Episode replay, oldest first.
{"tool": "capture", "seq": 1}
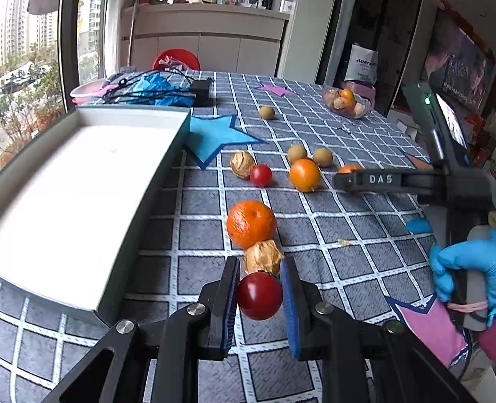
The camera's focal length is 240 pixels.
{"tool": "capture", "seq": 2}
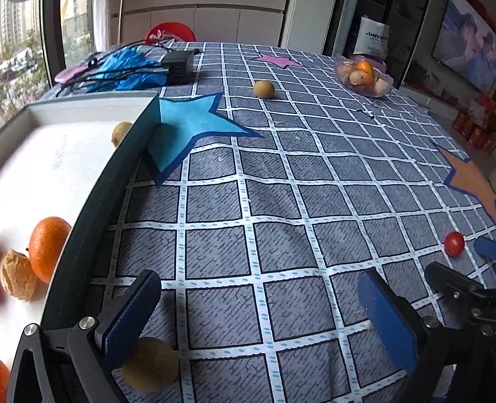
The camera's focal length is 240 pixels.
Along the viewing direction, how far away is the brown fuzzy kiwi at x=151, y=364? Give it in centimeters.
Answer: 7.5 centimetres
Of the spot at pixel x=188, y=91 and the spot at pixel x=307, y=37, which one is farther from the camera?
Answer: the spot at pixel x=307, y=37
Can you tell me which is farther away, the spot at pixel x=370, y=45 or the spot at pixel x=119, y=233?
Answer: the spot at pixel x=370, y=45
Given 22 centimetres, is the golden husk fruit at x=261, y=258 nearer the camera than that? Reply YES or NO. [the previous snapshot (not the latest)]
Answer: YES
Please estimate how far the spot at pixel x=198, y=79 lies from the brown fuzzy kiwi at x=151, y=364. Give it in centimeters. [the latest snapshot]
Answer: 35.4 centimetres
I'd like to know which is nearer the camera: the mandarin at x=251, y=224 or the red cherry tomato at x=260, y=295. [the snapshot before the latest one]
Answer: the red cherry tomato
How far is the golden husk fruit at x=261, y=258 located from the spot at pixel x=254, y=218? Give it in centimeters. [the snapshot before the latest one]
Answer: 3.1 centimetres
